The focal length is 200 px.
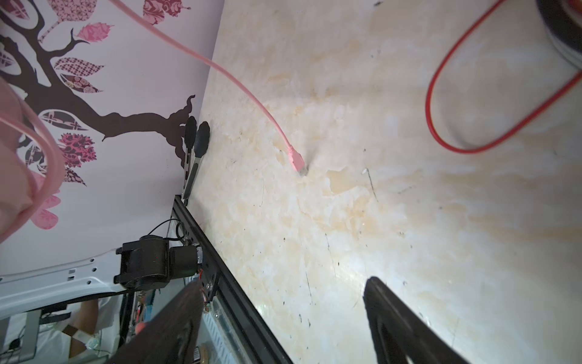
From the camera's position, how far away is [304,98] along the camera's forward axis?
30.1 centimetres

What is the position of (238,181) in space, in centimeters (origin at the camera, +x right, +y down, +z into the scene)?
(-8.9, 1.7, 41.0)

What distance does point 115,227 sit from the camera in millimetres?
637

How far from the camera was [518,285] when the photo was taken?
0.131 m

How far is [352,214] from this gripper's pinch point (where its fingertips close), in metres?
0.148

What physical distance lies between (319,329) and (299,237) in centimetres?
9.7

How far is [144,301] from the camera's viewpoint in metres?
0.773

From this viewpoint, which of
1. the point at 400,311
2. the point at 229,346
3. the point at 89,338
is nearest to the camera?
the point at 400,311

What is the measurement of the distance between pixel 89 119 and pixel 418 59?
2.413ft

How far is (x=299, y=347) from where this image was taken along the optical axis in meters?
0.247

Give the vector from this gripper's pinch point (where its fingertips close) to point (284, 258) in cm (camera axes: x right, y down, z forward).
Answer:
(0.3, 6.4, 19.4)

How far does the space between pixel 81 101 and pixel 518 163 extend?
0.802 meters

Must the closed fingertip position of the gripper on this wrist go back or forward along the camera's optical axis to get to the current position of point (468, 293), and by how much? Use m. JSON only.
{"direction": "forward", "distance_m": 0.052}

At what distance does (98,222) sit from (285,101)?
2.174 feet

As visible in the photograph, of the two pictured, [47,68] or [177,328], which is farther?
[47,68]

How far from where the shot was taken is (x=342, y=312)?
0.214 metres

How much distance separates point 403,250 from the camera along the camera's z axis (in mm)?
181

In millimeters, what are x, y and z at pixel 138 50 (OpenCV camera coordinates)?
(-406, -321, 575)

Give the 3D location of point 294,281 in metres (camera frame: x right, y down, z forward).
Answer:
(0.016, 0.134, 0.267)

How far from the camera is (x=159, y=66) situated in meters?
0.612

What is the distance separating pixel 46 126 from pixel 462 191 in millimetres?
805

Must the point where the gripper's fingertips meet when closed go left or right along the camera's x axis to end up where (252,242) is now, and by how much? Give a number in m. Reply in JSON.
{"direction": "left", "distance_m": 0.049}

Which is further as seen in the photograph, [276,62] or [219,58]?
[219,58]

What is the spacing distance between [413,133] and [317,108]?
127 mm

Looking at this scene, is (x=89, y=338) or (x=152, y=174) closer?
(x=152, y=174)

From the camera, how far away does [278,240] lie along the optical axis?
30.1 cm

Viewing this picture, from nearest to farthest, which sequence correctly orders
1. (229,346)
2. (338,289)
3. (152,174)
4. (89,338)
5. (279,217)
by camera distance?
1. (338,289)
2. (279,217)
3. (229,346)
4. (152,174)
5. (89,338)
